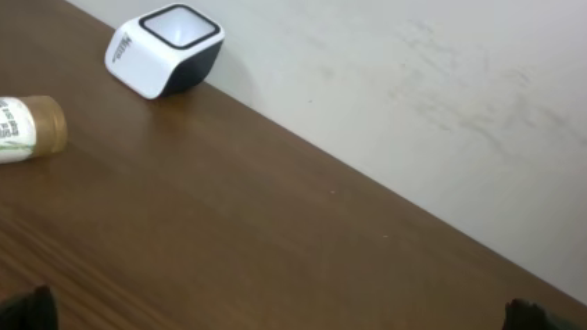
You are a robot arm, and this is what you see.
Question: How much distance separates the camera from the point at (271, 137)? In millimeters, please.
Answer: 598 mm

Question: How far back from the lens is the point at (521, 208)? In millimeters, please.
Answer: 618 mm

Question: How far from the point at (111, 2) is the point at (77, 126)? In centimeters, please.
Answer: 31 cm

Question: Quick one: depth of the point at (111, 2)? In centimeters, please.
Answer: 64 cm

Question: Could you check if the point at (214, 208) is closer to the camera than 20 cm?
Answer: Nope

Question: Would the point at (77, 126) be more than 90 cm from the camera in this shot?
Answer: Nope

